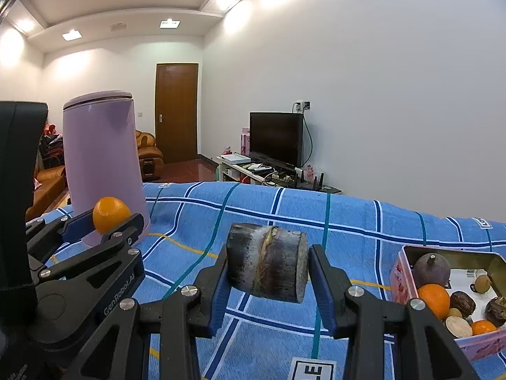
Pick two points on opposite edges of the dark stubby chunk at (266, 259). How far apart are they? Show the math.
Physical size ≈ 3.5 cm
Opposite edges: (262, 298), (271, 225)
Size in pixels = sqrt((271 - 262)^2 + (298 - 225)^2) = 74 px
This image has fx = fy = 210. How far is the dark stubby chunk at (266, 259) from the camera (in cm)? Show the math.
Depth = focal length * physical size / size in pixels = 210 * 3.5 / 74 = 9.9 cm
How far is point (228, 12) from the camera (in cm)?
257.7
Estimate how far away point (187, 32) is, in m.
3.20
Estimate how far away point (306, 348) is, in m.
0.15
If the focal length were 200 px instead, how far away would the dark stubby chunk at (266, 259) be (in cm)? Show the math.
Depth = focal length * physical size / size in pixels = 200 * 3.5 / 74 = 9.5 cm
